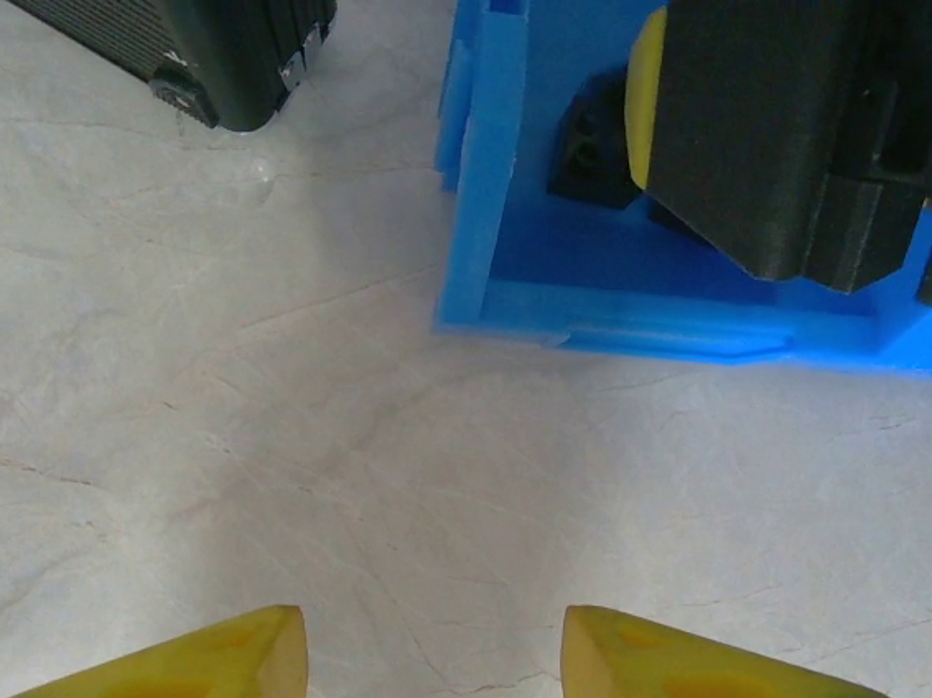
With the black case at x=224, y=61 as the reference, the blue bin at x=549, y=270 lies to the right in the picture.
Looking at the image, the blue bin at x=549, y=270 is positioned relative to the black case at x=224, y=61 in this vertical direction: down.
